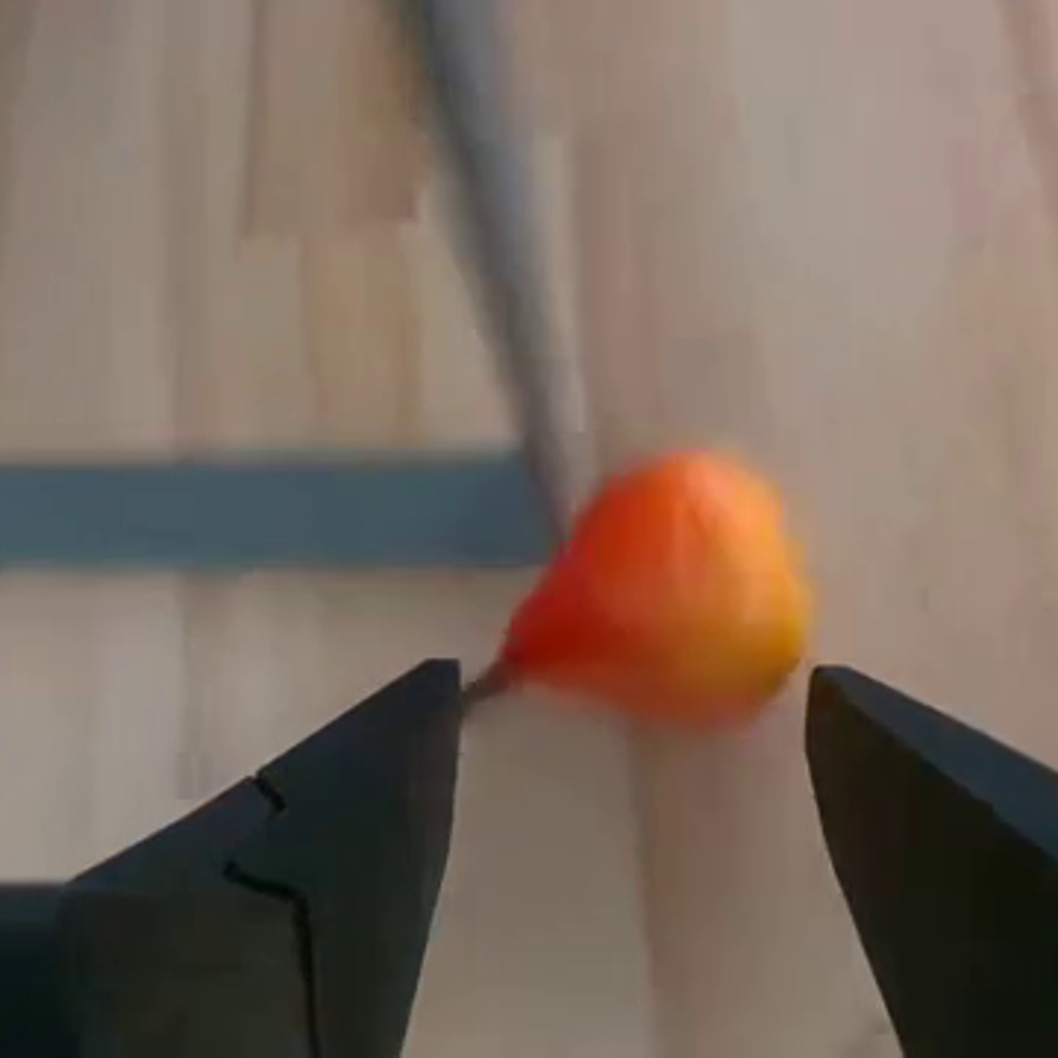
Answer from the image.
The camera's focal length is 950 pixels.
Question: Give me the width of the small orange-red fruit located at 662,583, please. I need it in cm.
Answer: 3.4 centimeters

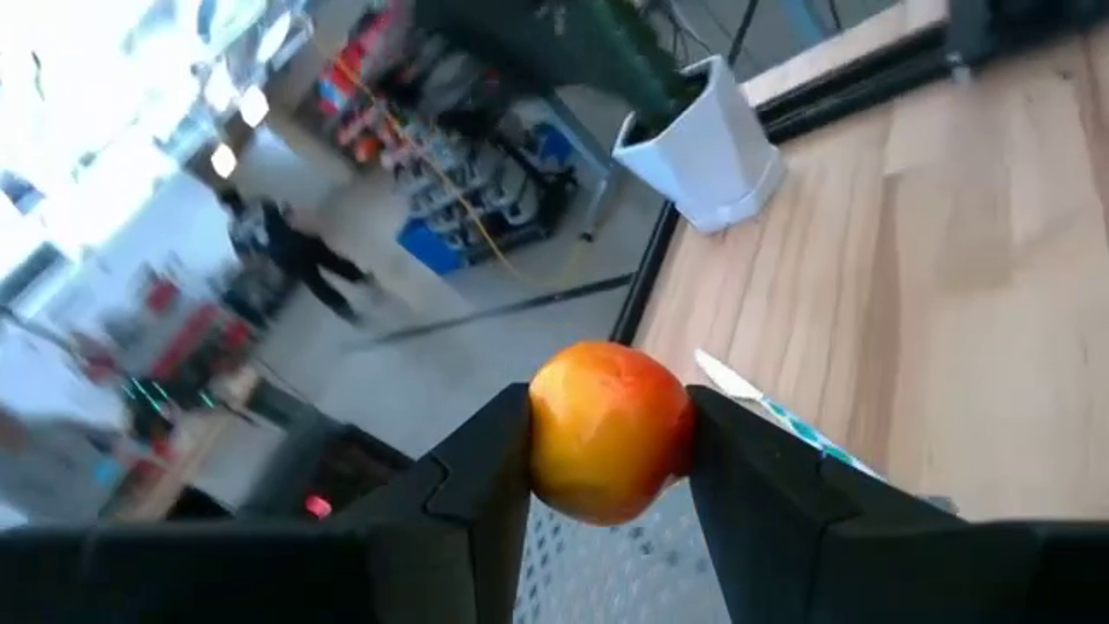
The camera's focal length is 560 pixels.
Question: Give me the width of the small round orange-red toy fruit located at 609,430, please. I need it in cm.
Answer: 2.6 centimeters

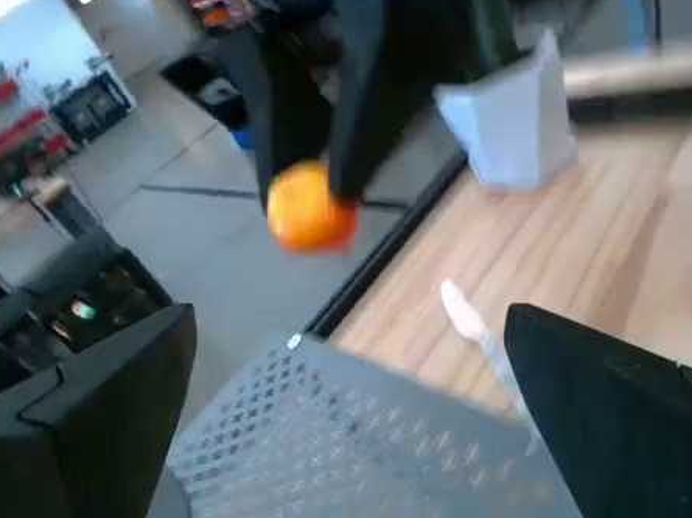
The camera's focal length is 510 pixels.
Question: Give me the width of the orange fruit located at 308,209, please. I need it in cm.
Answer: 3.0 centimeters

